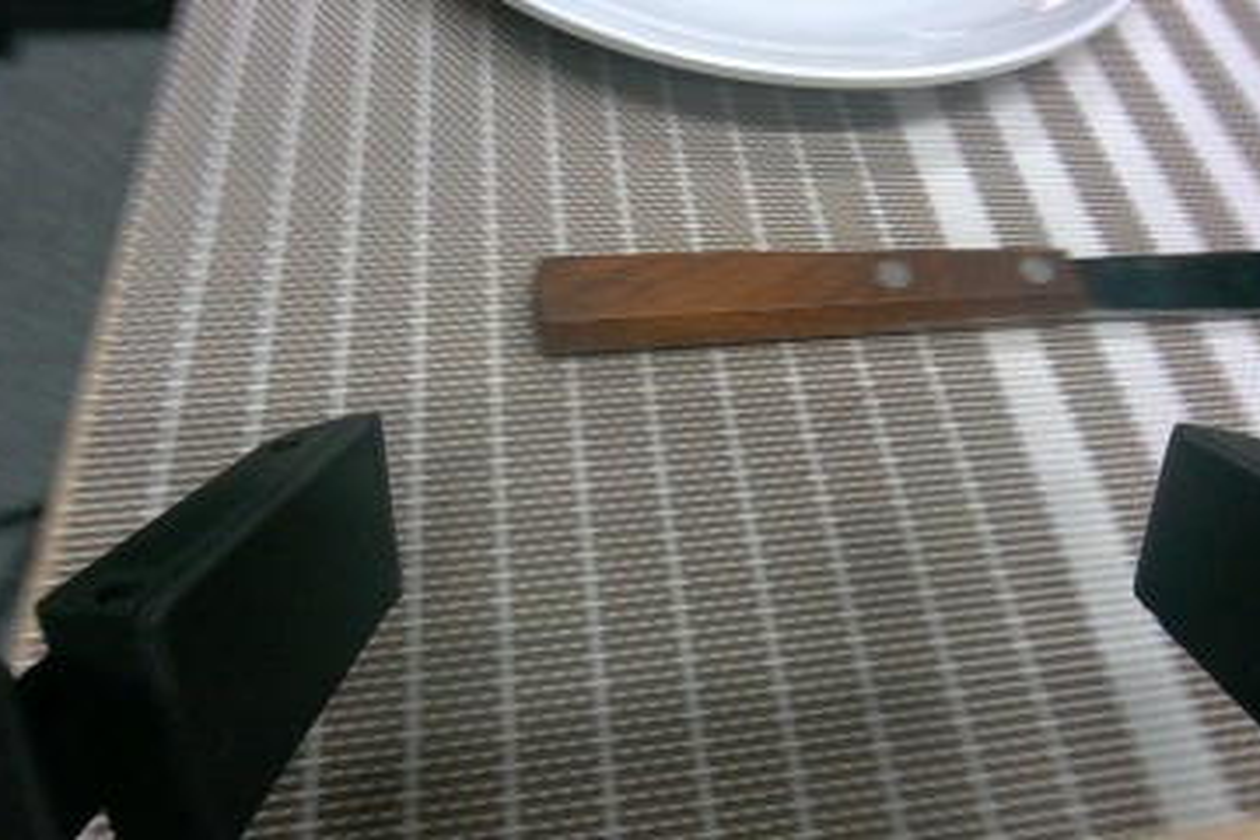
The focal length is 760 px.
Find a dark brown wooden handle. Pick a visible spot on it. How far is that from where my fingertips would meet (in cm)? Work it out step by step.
Where the fingertips would meet: at (761, 470), depth ≈ 11.4 cm
Dark brown wooden handle: at (642, 302), depth ≈ 13.3 cm
Ahead = object depth - fingertip depth = 13.3 - 11.4 = 1.9 cm
Right of the fingertips ≈ -1.9 cm
Down from the fingertips ≈ -2.8 cm
Distance = sqrt(ahead^2 + right^2 + down^2) = sqrt(1.9^2 + (-1.9)^2 + (-2.8)^2) = 3.9 cm
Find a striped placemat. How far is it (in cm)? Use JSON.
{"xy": [771, 621], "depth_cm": 11.5}
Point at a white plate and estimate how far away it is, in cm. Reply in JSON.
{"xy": [796, 61], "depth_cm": 14.7}
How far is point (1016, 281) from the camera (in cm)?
14.6
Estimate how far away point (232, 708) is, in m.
0.062
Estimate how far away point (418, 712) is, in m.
0.105
